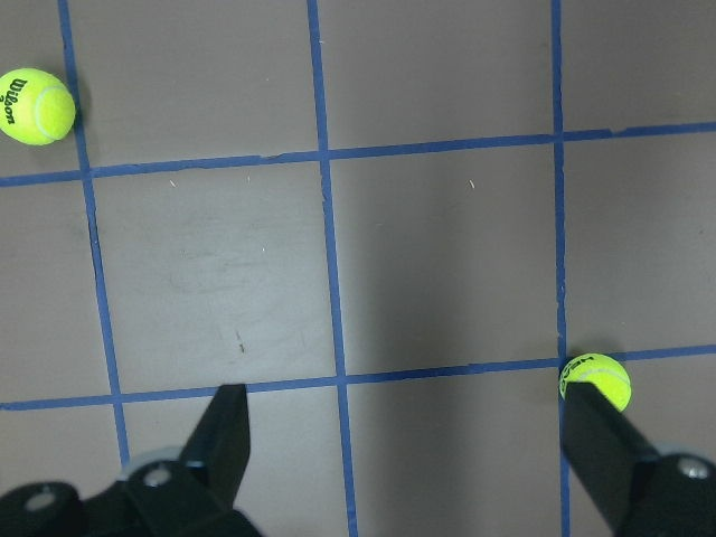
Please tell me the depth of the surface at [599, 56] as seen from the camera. around 0.524m
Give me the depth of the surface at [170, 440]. around 0.560m
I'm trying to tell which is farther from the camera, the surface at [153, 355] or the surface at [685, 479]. the surface at [153, 355]
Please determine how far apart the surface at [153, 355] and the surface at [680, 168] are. around 0.582m
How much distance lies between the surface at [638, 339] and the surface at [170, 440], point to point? around 0.514m
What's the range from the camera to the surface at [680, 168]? around 0.541m
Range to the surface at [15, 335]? around 0.539m
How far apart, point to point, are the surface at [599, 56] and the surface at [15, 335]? around 0.661m
